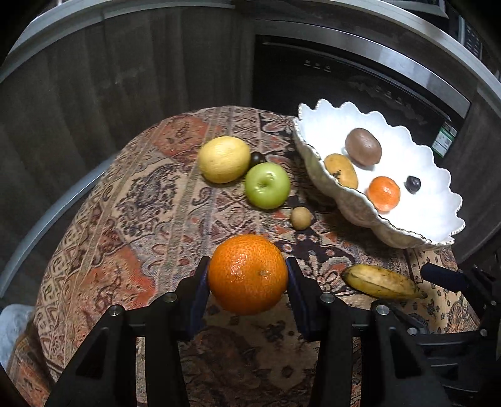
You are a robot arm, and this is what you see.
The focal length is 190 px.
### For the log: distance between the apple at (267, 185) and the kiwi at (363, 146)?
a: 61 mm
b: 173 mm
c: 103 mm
b

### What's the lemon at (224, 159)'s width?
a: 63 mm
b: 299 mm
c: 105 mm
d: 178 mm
a

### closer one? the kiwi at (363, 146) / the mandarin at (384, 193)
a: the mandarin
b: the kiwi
a

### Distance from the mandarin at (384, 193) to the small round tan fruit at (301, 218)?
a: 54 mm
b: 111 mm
b

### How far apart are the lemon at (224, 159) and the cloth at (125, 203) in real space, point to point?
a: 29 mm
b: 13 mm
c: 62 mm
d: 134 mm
d

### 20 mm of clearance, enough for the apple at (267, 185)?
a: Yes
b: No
b

